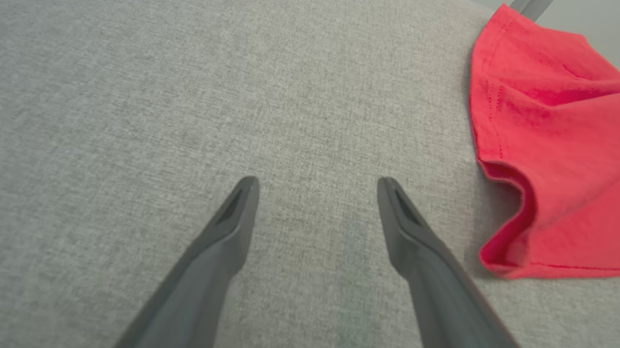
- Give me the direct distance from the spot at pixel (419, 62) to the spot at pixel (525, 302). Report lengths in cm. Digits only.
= 14.9
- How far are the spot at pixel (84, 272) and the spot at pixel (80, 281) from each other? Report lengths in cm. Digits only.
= 0.3
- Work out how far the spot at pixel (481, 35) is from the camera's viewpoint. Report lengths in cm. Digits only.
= 22.9
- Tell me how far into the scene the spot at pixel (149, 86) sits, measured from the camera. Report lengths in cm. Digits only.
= 13.2
